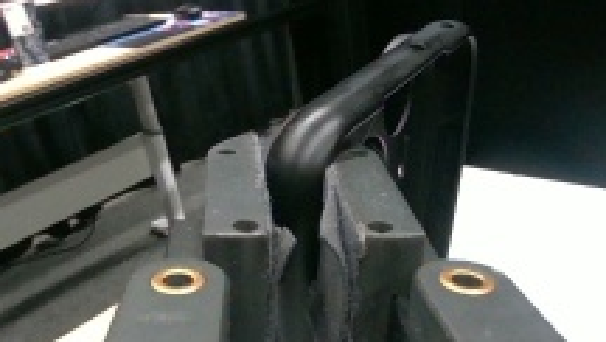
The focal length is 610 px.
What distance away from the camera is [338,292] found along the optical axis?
0.090m

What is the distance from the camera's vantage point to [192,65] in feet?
8.185

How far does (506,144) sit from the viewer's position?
139.9cm

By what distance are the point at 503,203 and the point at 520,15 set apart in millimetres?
767

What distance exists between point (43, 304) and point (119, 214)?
23.04 inches

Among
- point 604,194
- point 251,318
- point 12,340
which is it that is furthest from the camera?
point 12,340

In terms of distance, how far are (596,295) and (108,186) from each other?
1673mm

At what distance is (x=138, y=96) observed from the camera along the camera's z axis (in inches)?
73.37

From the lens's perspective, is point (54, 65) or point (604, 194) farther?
point (54, 65)

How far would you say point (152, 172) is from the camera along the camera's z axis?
1.975 metres

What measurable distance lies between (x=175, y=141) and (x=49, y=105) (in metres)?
1.365

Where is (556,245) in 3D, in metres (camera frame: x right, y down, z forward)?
(0.220, 0.066, 0.550)

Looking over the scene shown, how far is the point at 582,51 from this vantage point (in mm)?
1202

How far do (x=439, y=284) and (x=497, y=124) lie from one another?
1.390m

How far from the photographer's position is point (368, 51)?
5.255 ft

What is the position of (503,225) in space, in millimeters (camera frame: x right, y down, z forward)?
(188, 53, 592)

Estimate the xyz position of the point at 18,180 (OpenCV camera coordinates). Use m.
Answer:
(-0.990, 0.033, 2.036)

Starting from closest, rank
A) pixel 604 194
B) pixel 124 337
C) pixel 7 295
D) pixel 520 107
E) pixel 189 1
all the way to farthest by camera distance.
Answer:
pixel 124 337 < pixel 604 194 < pixel 520 107 < pixel 7 295 < pixel 189 1

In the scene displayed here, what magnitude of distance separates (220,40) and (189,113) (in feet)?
3.862

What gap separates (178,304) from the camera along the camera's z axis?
7.0 centimetres

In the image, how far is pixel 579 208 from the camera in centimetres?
60.0

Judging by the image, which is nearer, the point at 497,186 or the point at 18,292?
the point at 497,186
